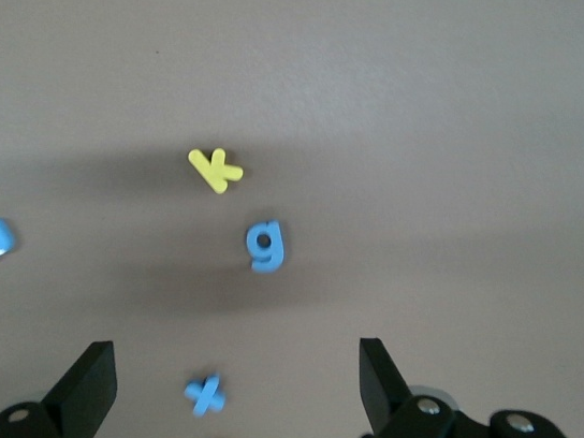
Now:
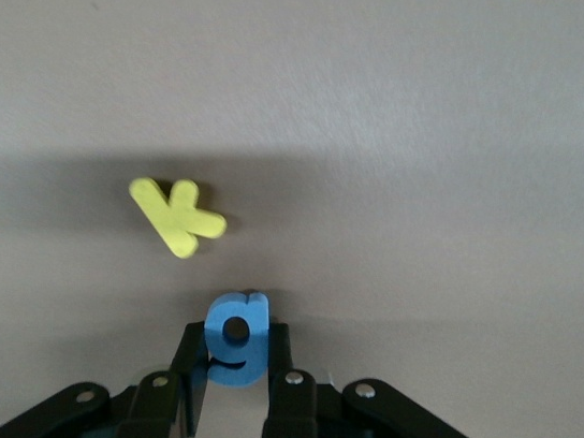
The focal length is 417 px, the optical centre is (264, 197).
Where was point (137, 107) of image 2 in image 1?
[187, 109]
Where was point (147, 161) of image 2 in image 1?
[195, 140]
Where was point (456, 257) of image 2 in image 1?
[379, 181]
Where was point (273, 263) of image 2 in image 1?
[272, 193]
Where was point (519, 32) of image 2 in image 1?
[405, 47]
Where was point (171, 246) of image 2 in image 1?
[213, 187]
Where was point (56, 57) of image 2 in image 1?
[138, 83]
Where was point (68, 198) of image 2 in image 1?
[151, 165]
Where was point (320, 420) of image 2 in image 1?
on the gripper
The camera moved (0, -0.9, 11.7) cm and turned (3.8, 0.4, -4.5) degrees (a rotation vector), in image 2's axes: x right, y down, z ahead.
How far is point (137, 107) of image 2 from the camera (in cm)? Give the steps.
Match in image 1: (187, 109)
Lens distortion: small
With the camera's turn undone = (187, 109) rotated by (-3.8, -0.4, 4.5) degrees = (191, 132)
Shift in x = 191 − 137 = 54 px
Pixels from centre = 191 − 264 = -73 px
Depth = (focal length × move right − pixels from centre × move ahead) / shift = (417 × 0 − (-73) × 11.7) / 54 = (0 − (-854.1)) / 54 = 854.1 / 54 = 15.8 cm
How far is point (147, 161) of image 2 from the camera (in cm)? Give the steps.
Match in image 1: (195, 140)
Lens distortion: small
With the camera's turn undone = (195, 140) rotated by (-3.8, -0.4, 4.5) degrees = (196, 163)
Shift in x = 196 − 147 = 49 px
Pixels from centre = 196 − 264 = -68 px
Depth = (focal length × move right − pixels from centre × move ahead) / shift = (417 × 0 − (-68) × 11.7) / 49 = (0 − (-795.6)) / 49 = 795.6 / 49 = 16.2 cm
